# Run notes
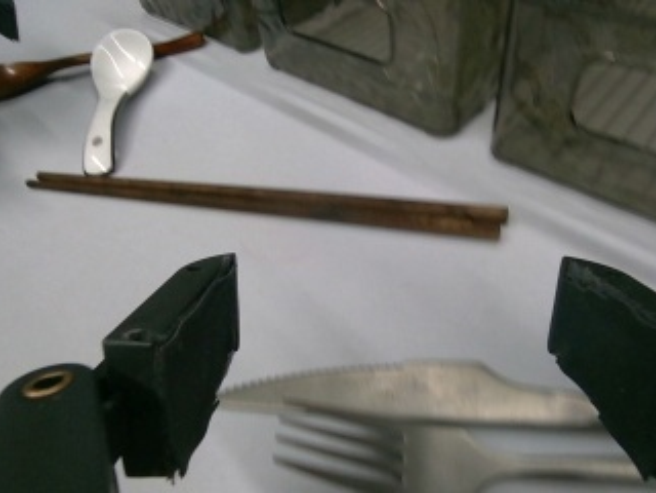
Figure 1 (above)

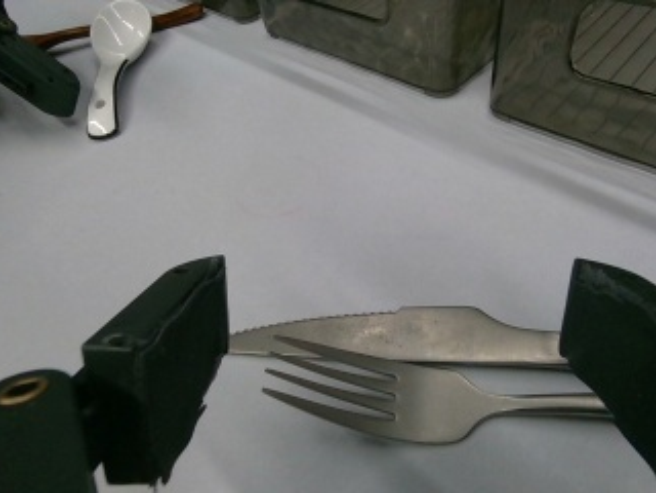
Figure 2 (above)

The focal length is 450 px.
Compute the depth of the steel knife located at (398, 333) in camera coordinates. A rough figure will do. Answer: Approx. 0.15 m
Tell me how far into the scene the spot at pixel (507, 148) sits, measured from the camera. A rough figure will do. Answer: Approx. 0.19 m
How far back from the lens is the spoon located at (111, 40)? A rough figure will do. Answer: Approx. 0.30 m
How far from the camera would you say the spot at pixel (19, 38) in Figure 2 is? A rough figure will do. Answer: Approx. 0.25 m
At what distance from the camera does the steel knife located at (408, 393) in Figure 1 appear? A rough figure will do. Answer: Approx. 0.15 m
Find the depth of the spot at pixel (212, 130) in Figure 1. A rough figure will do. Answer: Approx. 0.26 m
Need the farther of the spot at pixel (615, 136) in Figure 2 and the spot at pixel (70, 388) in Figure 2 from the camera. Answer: The spot at pixel (615, 136) in Figure 2
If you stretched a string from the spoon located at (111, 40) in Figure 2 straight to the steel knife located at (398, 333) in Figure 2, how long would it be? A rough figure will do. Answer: Approx. 0.28 m
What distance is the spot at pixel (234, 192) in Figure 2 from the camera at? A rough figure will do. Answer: Approx. 0.21 m
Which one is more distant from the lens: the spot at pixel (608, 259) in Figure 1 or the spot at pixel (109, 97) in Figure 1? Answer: The spot at pixel (109, 97) in Figure 1
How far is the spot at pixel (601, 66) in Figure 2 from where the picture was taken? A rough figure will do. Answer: Approx. 0.22 m
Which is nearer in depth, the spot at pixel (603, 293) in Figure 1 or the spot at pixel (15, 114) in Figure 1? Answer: The spot at pixel (603, 293) in Figure 1
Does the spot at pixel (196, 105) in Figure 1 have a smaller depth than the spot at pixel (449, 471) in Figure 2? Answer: No
